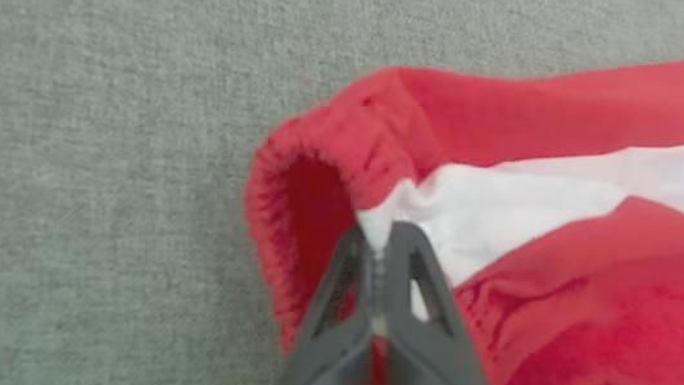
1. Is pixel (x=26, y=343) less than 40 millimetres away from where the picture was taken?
No
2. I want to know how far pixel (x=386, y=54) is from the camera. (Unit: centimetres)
That's 16.2 centimetres.
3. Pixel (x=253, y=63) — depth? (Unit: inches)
Roughly 5.5 inches from the viewpoint.
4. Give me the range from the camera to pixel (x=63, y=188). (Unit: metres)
I'd estimate 0.110 metres.
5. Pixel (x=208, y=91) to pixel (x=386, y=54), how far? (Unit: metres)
About 0.052 metres apart.
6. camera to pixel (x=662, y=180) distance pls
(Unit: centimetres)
It's 19.6 centimetres away.
